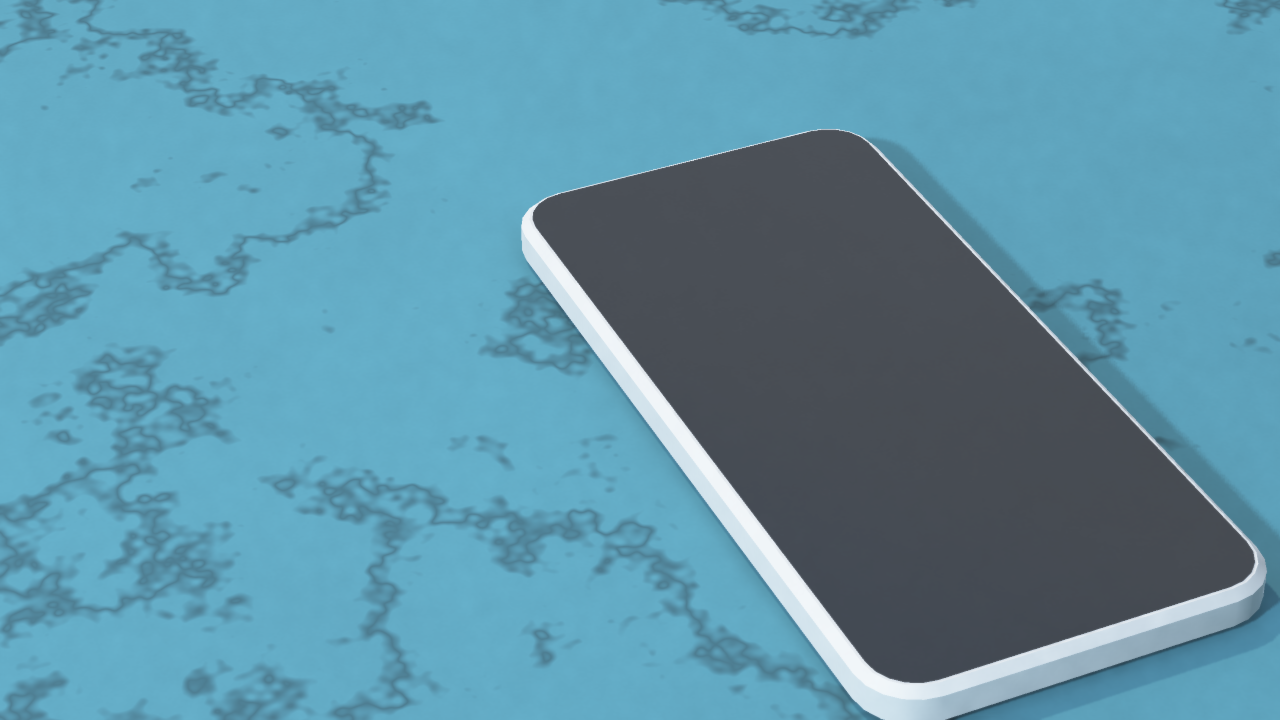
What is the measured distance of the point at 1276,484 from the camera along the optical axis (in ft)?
1.690

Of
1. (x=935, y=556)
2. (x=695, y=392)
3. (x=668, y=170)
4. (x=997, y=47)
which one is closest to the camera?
(x=935, y=556)

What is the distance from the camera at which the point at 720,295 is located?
1.787 feet

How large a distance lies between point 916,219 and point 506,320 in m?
0.077

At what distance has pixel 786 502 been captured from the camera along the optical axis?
49.9 cm

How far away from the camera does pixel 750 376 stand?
526 millimetres

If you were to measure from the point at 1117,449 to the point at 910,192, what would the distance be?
3.21 inches

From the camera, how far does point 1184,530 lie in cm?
49.3

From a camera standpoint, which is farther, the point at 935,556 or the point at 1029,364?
the point at 1029,364

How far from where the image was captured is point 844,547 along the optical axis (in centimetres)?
49.0

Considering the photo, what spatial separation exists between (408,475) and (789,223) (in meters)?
0.091

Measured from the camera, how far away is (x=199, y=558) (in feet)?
1.643

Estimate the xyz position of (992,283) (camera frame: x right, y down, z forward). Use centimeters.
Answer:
(6.2, -1.3, 54.8)

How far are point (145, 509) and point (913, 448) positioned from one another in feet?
0.414

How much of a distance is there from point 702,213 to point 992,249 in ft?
0.177

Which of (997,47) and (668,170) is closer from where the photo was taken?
(668,170)

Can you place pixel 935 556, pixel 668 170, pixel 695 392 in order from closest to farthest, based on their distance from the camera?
pixel 935 556 < pixel 695 392 < pixel 668 170

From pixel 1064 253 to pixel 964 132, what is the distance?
0.144 feet

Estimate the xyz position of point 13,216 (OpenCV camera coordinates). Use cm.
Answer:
(-11.7, -2.7, 58.0)

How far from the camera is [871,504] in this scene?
1.635 ft

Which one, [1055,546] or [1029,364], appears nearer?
[1055,546]

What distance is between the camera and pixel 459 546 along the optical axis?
503mm

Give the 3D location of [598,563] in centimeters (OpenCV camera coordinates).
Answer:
(-0.7, 3.3, 49.9)
